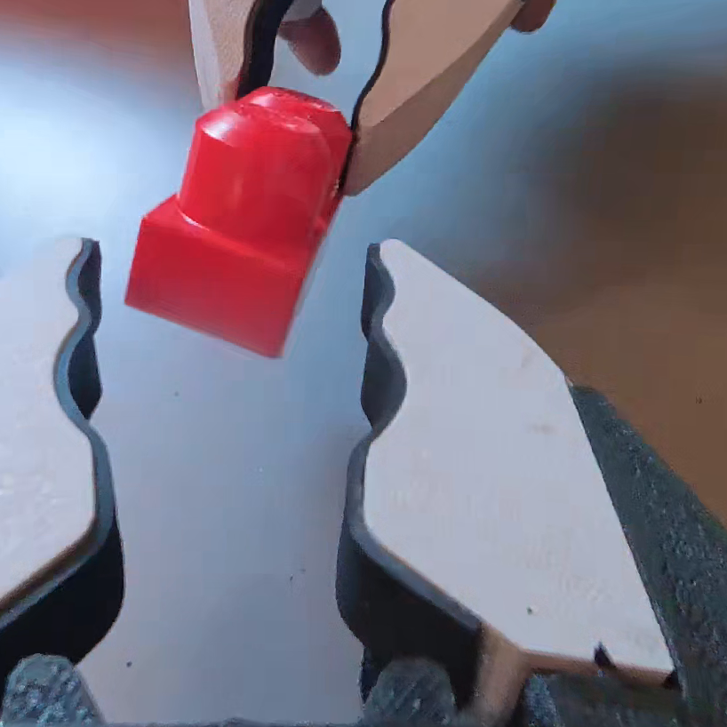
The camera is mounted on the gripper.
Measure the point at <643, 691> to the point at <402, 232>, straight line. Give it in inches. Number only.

7.1

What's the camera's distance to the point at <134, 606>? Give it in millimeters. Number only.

184

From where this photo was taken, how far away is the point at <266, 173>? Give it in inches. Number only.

4.7

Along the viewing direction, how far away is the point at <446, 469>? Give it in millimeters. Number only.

84

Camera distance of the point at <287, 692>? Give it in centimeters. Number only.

18.0

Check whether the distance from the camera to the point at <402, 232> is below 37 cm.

yes

